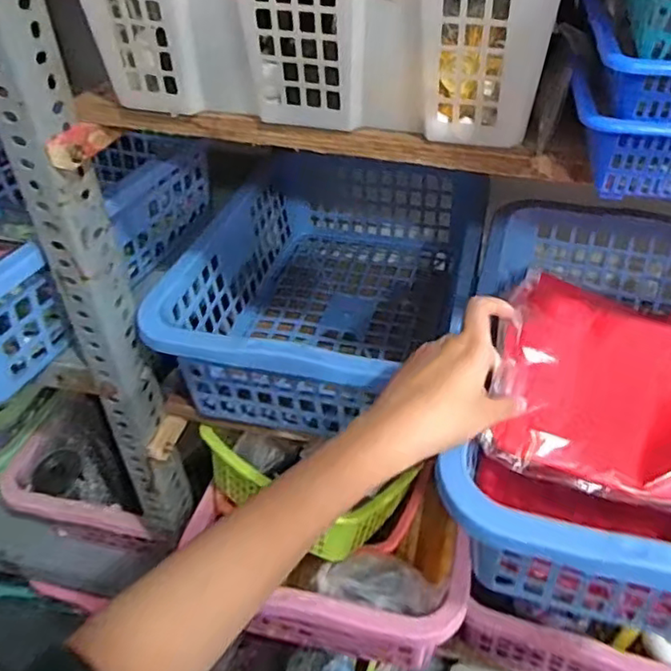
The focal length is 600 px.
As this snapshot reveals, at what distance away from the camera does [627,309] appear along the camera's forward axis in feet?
2.327

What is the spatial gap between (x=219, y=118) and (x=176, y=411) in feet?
1.238

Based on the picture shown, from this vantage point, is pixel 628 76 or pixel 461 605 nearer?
pixel 628 76

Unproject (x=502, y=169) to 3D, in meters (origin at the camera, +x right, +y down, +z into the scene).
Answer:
(0.115, -0.116, 0.387)

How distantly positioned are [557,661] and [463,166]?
71.7 centimetres

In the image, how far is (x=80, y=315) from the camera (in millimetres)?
566

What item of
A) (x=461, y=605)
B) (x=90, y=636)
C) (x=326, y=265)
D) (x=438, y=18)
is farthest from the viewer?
(x=326, y=265)

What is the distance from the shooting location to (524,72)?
1.100ft

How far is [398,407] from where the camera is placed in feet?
1.348

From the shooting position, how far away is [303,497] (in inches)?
16.28

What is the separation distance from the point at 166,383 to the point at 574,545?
0.469 m

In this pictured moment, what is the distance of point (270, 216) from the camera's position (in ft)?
2.740

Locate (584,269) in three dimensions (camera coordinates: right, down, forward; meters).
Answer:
(0.300, -0.084, 0.692)

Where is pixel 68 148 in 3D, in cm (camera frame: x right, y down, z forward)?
(-19.5, -14.3, 44.6)

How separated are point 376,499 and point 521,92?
45.6 cm

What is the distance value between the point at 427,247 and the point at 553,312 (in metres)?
0.384

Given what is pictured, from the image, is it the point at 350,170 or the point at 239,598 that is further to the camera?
the point at 350,170

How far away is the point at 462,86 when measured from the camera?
354 mm

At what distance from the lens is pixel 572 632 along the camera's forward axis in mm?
813

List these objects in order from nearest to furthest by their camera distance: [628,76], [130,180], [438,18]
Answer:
[628,76]
[438,18]
[130,180]

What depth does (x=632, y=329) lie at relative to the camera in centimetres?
53.2

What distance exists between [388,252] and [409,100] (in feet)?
1.695

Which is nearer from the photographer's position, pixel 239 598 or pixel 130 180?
pixel 239 598
